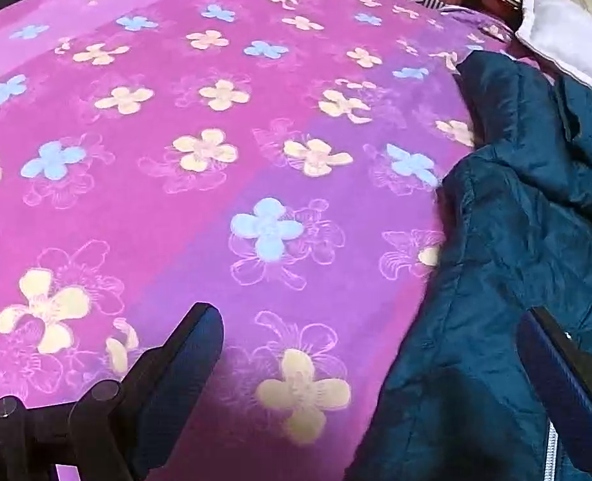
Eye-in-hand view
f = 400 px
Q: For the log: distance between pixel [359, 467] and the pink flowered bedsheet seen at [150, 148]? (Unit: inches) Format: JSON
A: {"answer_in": 8.0}
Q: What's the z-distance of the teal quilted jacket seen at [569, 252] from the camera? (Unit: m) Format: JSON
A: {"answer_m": 0.198}
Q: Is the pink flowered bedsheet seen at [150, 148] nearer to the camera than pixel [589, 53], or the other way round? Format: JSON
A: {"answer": "pink flowered bedsheet seen at [150, 148]"}
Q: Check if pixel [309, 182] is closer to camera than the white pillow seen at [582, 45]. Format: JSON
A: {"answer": true}
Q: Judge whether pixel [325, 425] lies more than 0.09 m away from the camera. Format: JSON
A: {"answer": true}
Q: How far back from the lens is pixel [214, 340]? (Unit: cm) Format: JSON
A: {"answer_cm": 11.4}
